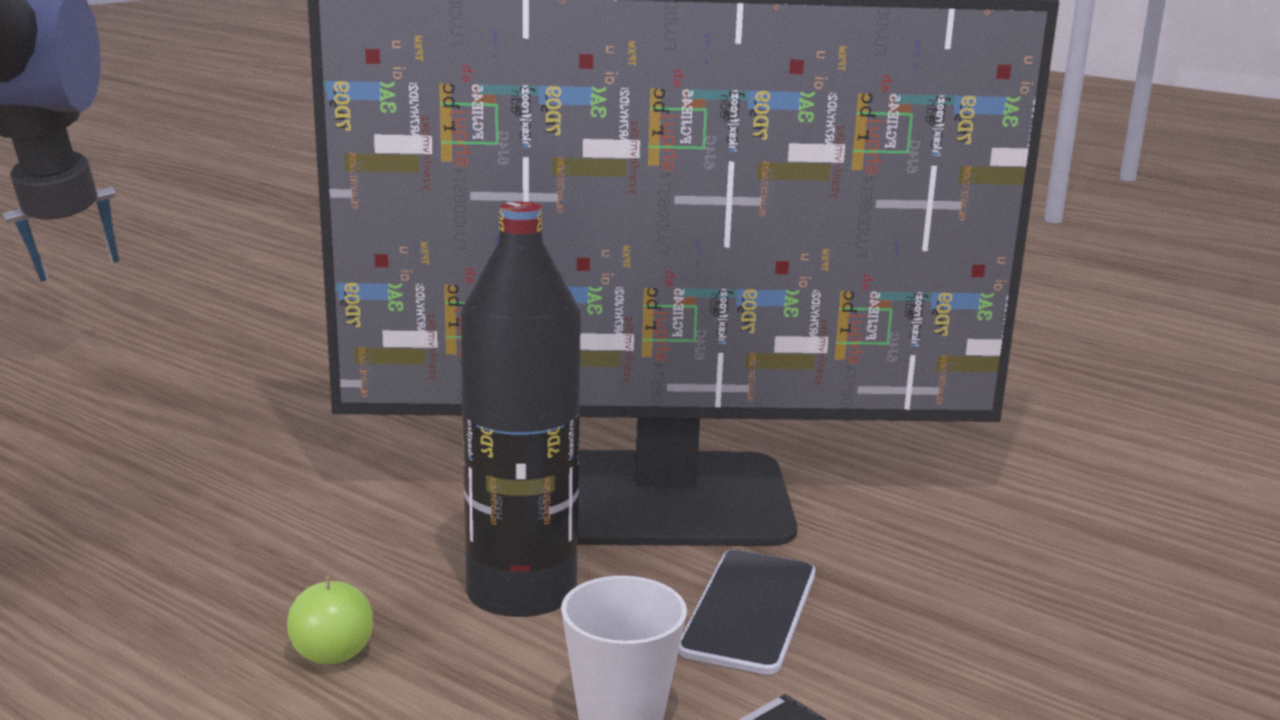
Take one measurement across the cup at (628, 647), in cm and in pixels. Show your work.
Real span ≈ 7.2 cm
Endpoints: (567, 647), (678, 647)
Span in the image = 678 − 567 = 111 px
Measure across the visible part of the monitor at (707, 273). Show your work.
Real span ≈ 58.9 cm
Endpoints: (323, 273), (1021, 273)
Span in the image = 1021 − 323 = 698 px
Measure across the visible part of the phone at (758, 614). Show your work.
Real span ≈ 7.7 cm
Endpoints: (703, 594), (794, 628)
Span in the image = √((794 − 703)² + (628 − 594)²) = 97 px
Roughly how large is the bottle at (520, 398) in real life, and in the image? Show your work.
Real span ≈ 31.7 cm
Endpoints: (520, 201), (520, 616)
Span in the image = 616 − 201 = 415 px
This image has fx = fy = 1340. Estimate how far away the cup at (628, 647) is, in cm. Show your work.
Distance = focal length × real span ÷ span in the image = 1340 × 7.2 ÷ 111 = 86.9 cm
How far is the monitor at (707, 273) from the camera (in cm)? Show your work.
Distance = focal length × real span ÷ span in the image = 1340 × 58.9 ÷ 698 = 113.1 cm
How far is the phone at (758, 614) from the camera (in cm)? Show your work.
Distance = focal length × real span ÷ span in the image = 1340 × 7.7 ÷ 97 = 106.4 cm
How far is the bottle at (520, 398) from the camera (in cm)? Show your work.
Distance = focal length × real span ÷ span in the image = 1340 × 31.7 ÷ 415 = 102.4 cm
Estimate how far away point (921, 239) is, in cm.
112.3
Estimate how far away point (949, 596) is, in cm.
106.8
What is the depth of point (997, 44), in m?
1.066
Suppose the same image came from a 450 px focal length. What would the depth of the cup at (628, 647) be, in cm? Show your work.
Distance = focal length × real span ÷ span in the image = 450 × 7.2 ÷ 111 = 29.2 cm
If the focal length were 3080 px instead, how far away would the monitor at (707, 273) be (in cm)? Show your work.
Distance = focal length × real span ÷ span in the image = 3080 × 58.9 ÷ 698 = 259.9 cm
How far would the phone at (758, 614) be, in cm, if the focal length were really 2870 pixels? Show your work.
Distance = focal length × real span ÷ span in the image = 2870 × 7.7 ÷ 97 = 227.8 cm
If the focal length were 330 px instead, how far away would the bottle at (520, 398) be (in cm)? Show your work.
Distance = focal length × real span ÷ span in the image = 330 × 31.7 ÷ 415 = 25.2 cm
